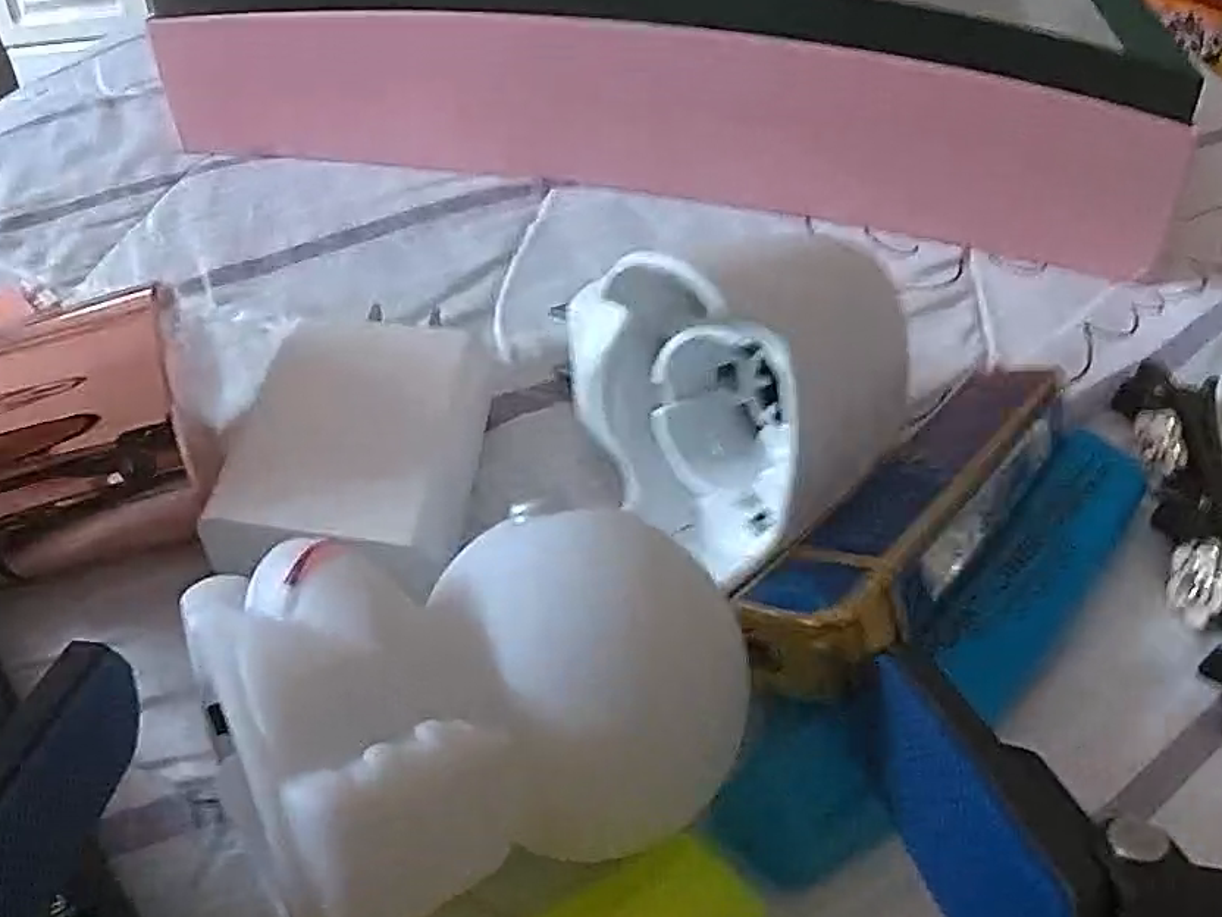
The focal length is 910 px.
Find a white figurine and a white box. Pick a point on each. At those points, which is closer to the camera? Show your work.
White figurine: at (508, 720), depth ≈ 8.9 cm
White box: at (362, 456), depth ≈ 14.1 cm
Compare the depths: 8.9 < 14.1
Answer: white figurine
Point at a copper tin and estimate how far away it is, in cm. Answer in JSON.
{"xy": [53, 441], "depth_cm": 12.9}
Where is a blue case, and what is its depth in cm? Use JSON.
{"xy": [1031, 592], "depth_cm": 12.1}
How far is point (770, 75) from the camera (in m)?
0.188
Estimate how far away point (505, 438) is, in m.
0.166
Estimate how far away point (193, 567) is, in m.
0.149
